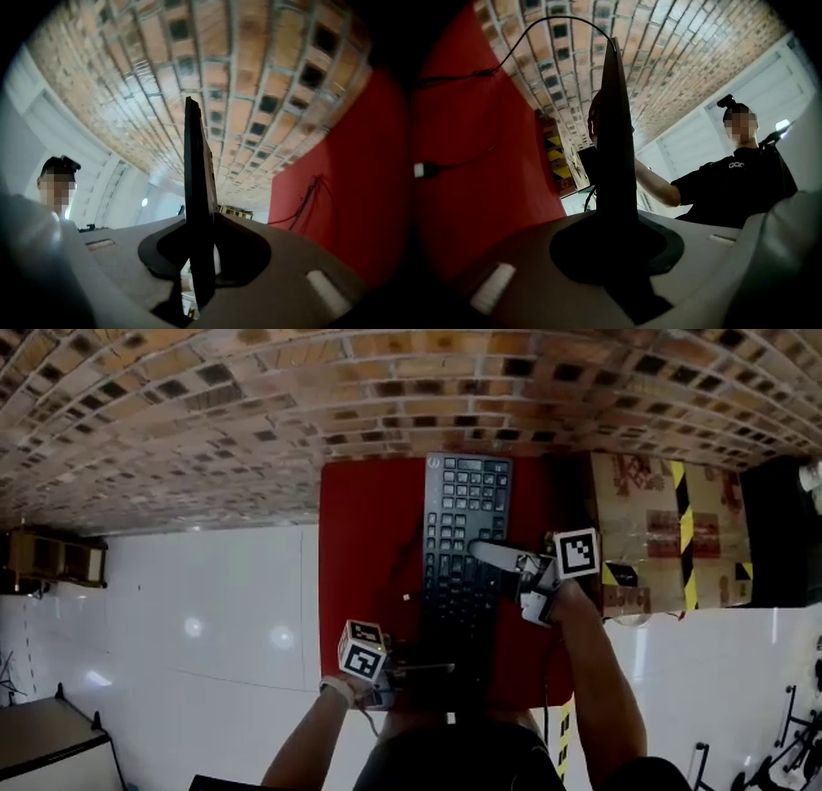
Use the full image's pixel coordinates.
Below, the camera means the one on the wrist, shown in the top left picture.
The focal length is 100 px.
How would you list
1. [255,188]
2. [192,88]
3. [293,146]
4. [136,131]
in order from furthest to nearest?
[255,188] > [136,131] > [293,146] > [192,88]

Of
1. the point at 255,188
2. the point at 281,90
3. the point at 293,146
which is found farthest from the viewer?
the point at 255,188

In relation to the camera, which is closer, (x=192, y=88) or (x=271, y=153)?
(x=192, y=88)

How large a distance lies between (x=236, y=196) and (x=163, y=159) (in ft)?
2.885

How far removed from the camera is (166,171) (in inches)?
40.36

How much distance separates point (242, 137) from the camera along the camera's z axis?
29.1 cm

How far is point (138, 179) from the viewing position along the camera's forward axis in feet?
5.602

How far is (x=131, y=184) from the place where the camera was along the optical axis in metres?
1.583

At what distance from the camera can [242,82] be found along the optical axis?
15.3 centimetres

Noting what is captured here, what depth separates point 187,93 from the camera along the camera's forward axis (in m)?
0.207

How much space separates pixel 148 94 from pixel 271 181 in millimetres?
661

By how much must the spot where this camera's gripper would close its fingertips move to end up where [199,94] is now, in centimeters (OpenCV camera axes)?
(-1.1, -22.3, 9.7)

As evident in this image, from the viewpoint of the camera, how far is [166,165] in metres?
0.806

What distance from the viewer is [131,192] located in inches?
62.70

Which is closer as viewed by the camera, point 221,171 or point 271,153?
point 271,153

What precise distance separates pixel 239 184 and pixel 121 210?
2.132 m

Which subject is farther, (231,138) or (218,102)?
(231,138)

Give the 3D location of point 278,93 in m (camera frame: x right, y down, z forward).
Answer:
(0.144, -0.144, 0.142)

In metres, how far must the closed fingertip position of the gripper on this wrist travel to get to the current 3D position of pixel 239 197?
1.104

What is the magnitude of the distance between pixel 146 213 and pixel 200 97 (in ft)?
22.654

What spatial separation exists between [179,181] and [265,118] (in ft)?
4.030

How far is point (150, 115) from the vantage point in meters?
0.306

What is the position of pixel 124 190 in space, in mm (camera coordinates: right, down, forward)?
(-1610, 482, 1533)

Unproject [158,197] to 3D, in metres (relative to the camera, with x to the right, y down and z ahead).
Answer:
(-2.986, 1.960, 5.479)

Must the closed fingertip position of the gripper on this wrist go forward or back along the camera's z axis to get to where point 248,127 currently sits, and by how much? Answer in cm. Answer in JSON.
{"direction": "forward", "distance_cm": 13.8}

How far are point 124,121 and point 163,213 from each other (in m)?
6.157

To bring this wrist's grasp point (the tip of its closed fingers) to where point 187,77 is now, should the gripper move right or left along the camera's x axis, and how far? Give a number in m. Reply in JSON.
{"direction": "left", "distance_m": 0.034}
